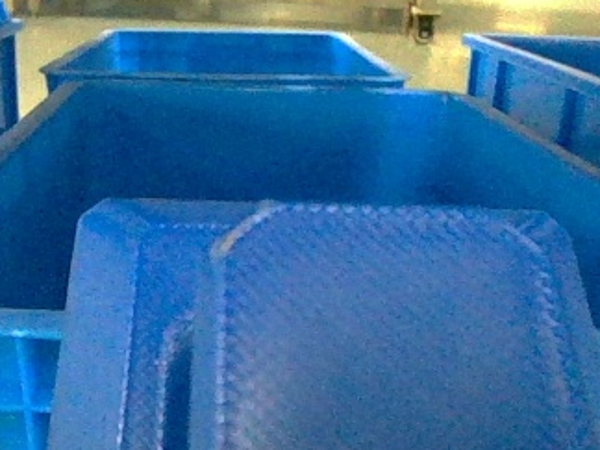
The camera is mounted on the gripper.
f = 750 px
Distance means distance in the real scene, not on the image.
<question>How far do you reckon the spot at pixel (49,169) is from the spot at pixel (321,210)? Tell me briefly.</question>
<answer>43.9 centimetres</answer>
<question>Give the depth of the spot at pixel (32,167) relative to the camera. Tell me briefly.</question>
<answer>Roughly 42.5 centimetres.</answer>
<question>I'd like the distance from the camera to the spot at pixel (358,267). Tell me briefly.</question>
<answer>Close to 6.5 centimetres.</answer>
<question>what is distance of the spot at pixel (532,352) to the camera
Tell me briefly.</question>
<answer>Close to 6.4 centimetres.</answer>
